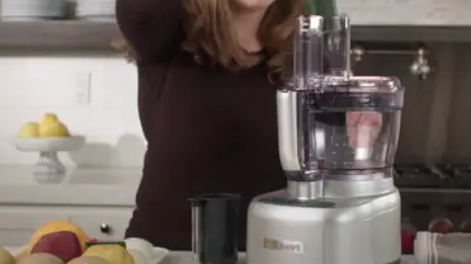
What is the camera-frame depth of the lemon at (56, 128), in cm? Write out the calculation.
Edge pixels: (38, 131), (68, 130)
Real size across the view ~ 8.6 cm
Size in pixels = sqrt((68 - 38)**2 + (131 - 130)**2) = 30 px
Focal length ~ 900 px
Depth = focal length * real size / size in pixels = 900 * 8.6 / 30 = 258.0 cm
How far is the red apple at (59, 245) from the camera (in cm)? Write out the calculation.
Edge pixels: (37, 240), (82, 253)
Real size across the view ~ 5.8 cm
Size in pixels = sqrt((82 - 37)**2 + (253 - 240)**2) = 47 px
Depth = focal length * real size / size in pixels = 900 * 5.8 / 47 = 111.1 cm
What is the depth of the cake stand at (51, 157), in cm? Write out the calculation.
Edge pixels: (12, 141), (85, 140)
Real size across the view ~ 21.1 cm
Size in pixels = sqrt((85 - 12)**2 + (141 - 140)**2) = 73 px
Depth = focal length * real size / size in pixels = 900 * 21.1 / 73 = 260.1 cm
